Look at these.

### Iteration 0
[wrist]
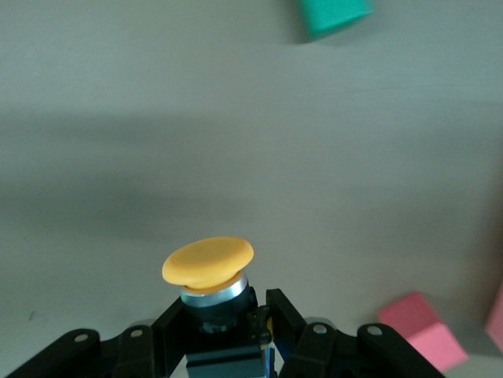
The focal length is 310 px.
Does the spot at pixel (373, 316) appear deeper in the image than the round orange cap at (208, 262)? Yes.
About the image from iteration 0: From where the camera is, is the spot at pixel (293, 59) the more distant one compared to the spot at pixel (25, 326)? No.
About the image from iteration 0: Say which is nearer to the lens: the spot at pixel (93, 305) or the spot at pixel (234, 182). The spot at pixel (234, 182).

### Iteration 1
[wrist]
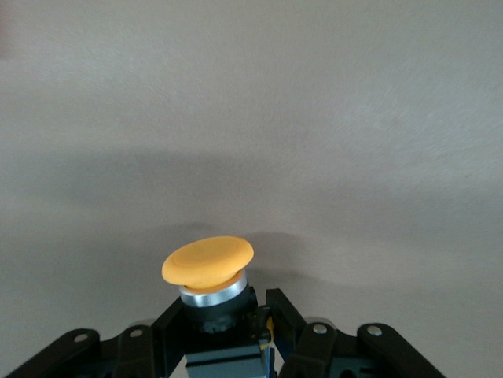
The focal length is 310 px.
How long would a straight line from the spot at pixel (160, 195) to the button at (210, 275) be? 80 millimetres.
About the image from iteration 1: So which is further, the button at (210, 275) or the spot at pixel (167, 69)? The spot at pixel (167, 69).
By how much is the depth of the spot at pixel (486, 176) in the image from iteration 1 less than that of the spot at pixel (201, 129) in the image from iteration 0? 178 millimetres.

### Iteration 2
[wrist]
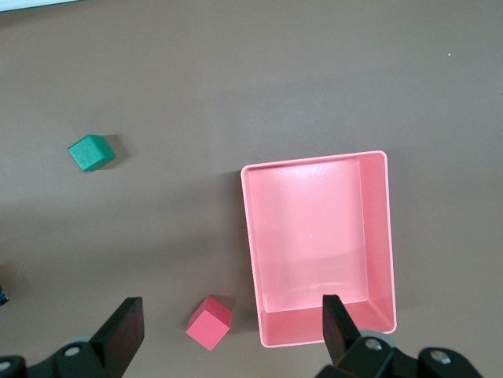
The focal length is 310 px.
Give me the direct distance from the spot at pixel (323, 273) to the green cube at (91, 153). 496 millimetres.
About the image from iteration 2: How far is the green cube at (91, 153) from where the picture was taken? 536 millimetres.
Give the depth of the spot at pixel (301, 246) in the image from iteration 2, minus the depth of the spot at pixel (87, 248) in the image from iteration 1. 410 millimetres.

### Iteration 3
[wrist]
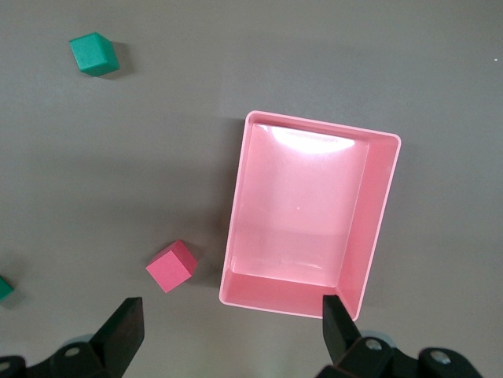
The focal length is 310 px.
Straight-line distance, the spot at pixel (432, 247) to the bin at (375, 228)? 192 millimetres.
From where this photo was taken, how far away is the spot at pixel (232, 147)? 563 millimetres.
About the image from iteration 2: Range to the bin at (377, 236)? 553 millimetres.
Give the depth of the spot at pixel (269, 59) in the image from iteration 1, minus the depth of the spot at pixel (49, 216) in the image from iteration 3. -414 millimetres.
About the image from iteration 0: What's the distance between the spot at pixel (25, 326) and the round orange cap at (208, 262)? 466 millimetres.
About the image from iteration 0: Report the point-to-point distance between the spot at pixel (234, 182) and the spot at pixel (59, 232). 238 millimetres.
